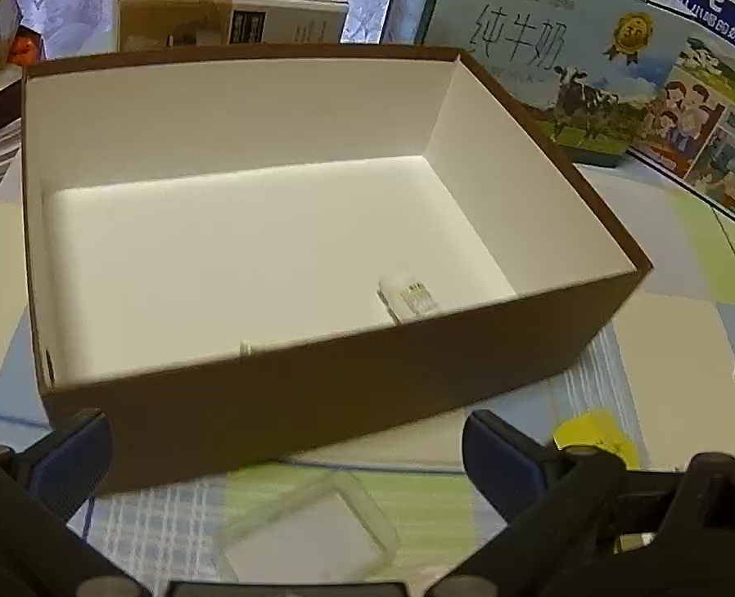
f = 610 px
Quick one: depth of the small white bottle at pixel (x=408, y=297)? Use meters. 0.414 m.
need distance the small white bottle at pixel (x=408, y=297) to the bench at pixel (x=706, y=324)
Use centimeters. 31.5 cm.
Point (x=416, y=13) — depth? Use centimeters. 49.2 cm.
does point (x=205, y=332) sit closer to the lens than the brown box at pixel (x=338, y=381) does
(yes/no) No.
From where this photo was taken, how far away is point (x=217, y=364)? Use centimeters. 23.0 cm.
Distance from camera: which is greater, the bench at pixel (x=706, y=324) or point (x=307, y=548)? The bench at pixel (x=706, y=324).
